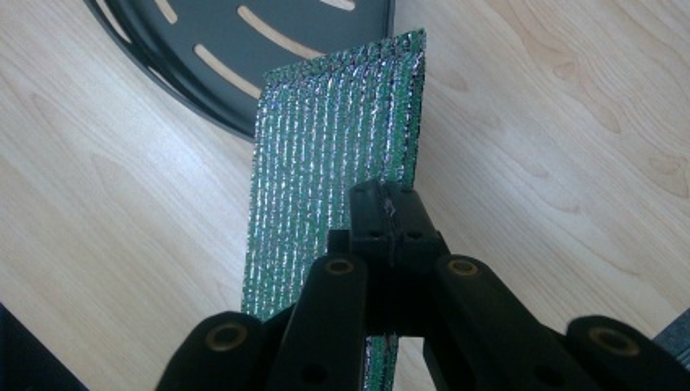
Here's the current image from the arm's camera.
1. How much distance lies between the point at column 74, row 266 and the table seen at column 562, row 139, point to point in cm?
Best guess: 36.1 centimeters.
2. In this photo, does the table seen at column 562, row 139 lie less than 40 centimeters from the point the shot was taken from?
yes
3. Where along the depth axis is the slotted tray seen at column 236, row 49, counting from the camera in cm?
Its depth is about 24.4 centimeters.
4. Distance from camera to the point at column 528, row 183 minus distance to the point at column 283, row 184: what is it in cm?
The gap is 8.3 centimeters.
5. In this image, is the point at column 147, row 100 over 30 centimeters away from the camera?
no
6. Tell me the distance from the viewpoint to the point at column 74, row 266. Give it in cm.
Roughly 25.6 centimeters from the viewpoint.
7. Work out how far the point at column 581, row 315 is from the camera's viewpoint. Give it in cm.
25.5 centimeters from the camera.
